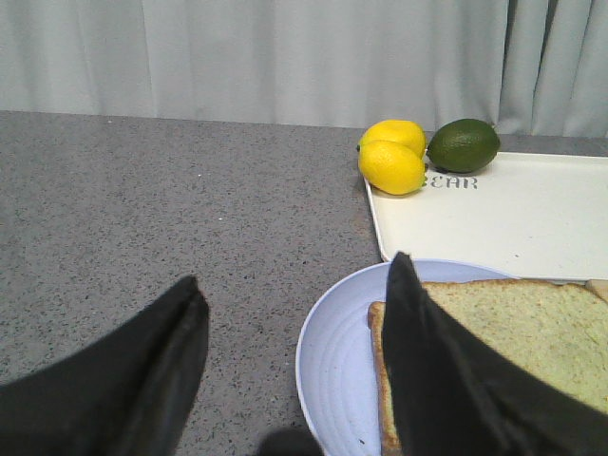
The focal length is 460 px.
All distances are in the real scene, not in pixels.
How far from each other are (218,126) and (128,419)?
66.3 cm

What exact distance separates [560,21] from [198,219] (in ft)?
1.84

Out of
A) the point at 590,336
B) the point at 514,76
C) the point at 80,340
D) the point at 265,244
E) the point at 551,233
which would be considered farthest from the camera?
the point at 514,76

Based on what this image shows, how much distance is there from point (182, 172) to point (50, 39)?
29.4 cm

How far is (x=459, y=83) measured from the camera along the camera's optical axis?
27.61 inches

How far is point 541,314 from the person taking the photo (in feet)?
0.97

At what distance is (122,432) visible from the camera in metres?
0.07

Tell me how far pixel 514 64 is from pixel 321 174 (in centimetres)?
33.5

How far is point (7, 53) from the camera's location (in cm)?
67.3

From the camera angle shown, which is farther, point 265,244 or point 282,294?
point 265,244

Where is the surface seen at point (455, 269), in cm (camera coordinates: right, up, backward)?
(12.4, -5.1, -38.6)

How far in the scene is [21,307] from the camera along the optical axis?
0.37 m

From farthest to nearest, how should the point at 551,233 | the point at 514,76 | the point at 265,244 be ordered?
the point at 514,76 → the point at 551,233 → the point at 265,244

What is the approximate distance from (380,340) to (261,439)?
0.10 metres

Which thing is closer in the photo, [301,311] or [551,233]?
[301,311]

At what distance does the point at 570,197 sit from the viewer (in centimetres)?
56.0

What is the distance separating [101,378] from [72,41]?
0.71 m

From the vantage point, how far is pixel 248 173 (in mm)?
583

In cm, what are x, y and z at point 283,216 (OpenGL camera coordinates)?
(-2.3, -1.0, -50.0)

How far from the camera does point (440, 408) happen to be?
0.09 m

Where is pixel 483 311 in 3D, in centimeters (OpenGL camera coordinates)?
(11.2, -6.5, -29.4)

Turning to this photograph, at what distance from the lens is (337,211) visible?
20.14 inches

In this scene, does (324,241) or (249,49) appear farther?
(249,49)
